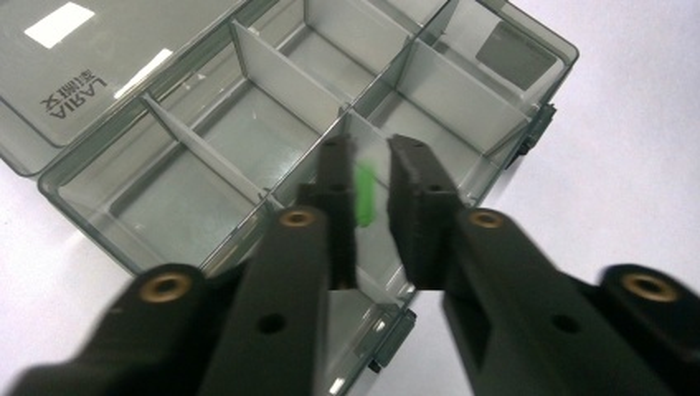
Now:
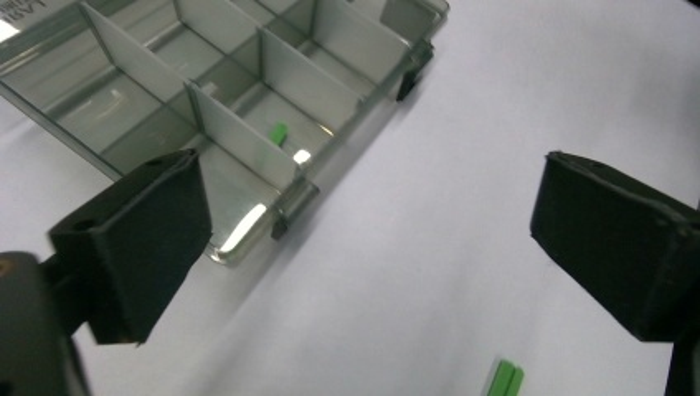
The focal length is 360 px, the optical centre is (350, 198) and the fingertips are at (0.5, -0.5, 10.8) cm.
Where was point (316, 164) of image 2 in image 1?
[415, 293]
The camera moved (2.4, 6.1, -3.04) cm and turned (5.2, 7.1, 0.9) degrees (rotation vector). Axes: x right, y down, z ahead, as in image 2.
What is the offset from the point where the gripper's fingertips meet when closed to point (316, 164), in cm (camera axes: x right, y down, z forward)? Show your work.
Match in image 1: (415, 293)
Lens distortion: small
With the camera's turn undone = (415, 293) rotated by (-5.2, -7.1, -0.9) degrees = (373, 327)
Parallax in y = 327 − 164 = 163 px
Pixels from centre = 327 − 198 = 129 px
Depth = (focal length × move down − pixels from centre × move ahead) / parallax = (360 × 6.1 − 129 × (-3.04)) / 163 = (2196 − (-392.16)) / 163 = 2588.16 / 163 = 15.9 cm
Right of the camera = (x − centre x) × depth / focal length = (316 − 350) × 15.9 / 360 = -1.5 cm
Down from the camera = (y − centre y) × depth / focal length = (164 − 198) × 15.9 / 360 = -1.5 cm
Offset = (right, down, depth) − fingertips = (-1.5, -1.5, 15.9) − (0.5, -0.5, 10.8) = (-2.0, -1.0, 5.1) cm
Is that point where the fingertips would close? no
